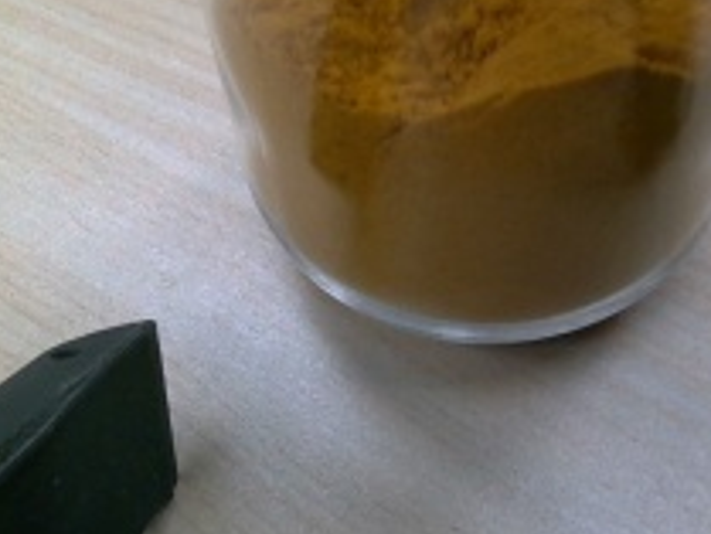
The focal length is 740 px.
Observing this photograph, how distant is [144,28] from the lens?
0.615ft

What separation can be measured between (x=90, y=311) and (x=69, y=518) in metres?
0.08

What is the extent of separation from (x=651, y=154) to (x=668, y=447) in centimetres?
5.3

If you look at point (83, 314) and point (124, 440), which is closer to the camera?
point (124, 440)

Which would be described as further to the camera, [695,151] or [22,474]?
[695,151]

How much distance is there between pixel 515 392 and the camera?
127 millimetres

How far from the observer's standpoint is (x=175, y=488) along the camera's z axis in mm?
128

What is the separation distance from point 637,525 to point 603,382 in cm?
2.5

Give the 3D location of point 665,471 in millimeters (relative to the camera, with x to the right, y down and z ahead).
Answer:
(52, 34, 116)

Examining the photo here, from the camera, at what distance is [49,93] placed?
180mm

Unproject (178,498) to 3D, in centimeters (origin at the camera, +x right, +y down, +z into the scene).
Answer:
(-2.9, 3.9, 12.7)

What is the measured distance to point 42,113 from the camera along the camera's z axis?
17.7 centimetres

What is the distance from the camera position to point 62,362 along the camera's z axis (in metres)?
0.08

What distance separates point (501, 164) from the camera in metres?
0.09

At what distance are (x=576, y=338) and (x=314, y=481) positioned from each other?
5.3cm

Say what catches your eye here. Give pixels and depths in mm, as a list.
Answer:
- jar (491, 100): 85 mm

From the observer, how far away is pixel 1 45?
0.621 ft

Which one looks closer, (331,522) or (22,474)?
(22,474)
